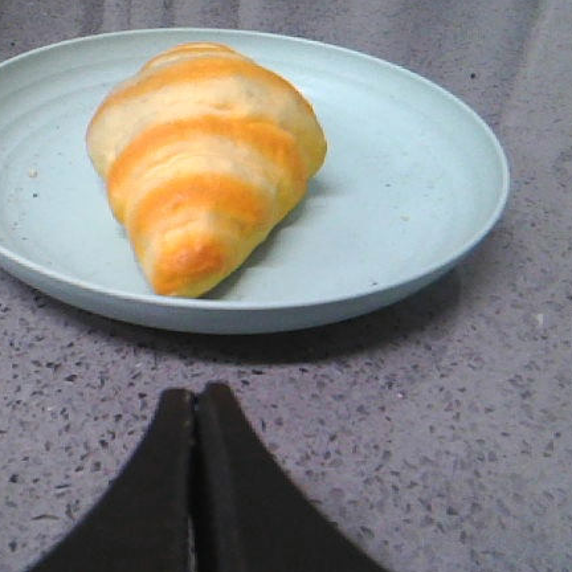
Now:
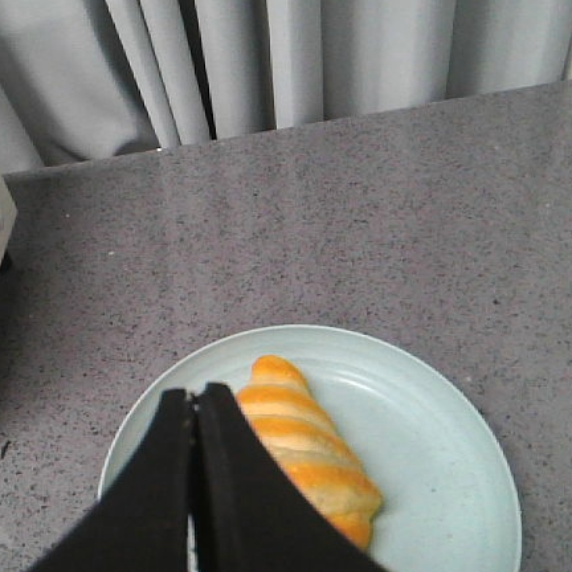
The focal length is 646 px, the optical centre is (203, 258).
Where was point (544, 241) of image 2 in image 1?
[529, 47]
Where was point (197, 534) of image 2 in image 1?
on the gripper
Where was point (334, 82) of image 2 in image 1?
out of view
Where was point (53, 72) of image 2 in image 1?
out of view
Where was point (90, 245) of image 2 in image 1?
out of view
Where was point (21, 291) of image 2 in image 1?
out of view
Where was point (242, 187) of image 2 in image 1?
out of view
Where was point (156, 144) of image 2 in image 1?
out of view
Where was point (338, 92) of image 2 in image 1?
out of view
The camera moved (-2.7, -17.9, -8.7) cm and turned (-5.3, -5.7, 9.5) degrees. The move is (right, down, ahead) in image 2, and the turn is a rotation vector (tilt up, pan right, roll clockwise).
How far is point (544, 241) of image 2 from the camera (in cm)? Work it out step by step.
Match in image 1: (529, 47)
Lens distortion: small
With the camera's turn undone = (529, 47) rotated by (5.3, 5.7, -9.5) degrees = (580, -98)
Disparity in y = -98 - 241 = -339 px
Pixels from centre = -98 - 258 = -356 px
Depth = (focal length · move down - pixels from centre · move ahead) / disparity = (646 · (-17.9) - (-356) · (-8.7)) / (-339) = (-11563.4 - 3097.2) / (-339) = -14660.6 / (-339) = 43.2 cm
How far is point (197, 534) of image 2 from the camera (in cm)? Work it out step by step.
Match in image 1: it moves with the camera, so can't triangulate
Depth by eye ≈ 9.3 cm
